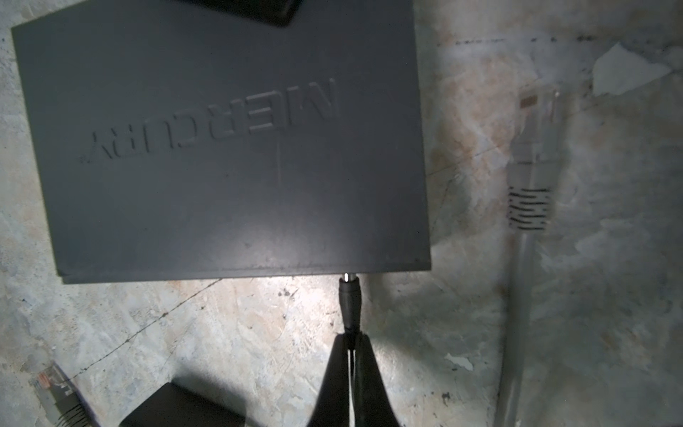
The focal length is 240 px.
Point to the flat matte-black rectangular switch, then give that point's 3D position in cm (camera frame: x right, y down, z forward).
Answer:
[221,155], at (-4.8, -1.9, 8.9)

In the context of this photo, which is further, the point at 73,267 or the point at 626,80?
the point at 73,267

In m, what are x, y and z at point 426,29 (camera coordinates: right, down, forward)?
(0.028, -0.063, 0.089)

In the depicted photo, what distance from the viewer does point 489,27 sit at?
8.5 centimetres

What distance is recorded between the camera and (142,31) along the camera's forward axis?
0.091 m

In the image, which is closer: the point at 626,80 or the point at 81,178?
the point at 626,80

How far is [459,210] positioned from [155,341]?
0.169 m

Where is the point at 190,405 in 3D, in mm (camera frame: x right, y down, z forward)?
(-82, 94, 123)

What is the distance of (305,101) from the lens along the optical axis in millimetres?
81

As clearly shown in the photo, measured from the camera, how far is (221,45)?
0.085 m

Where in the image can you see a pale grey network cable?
[532, 166]

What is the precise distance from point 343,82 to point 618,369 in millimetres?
137

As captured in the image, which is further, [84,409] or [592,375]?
[84,409]

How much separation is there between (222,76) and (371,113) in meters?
0.056

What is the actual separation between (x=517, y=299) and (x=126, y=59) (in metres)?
0.174

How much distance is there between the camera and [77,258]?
0.107 meters

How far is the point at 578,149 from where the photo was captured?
0.084 m

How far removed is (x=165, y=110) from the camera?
92 millimetres

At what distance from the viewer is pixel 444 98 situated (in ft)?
0.297
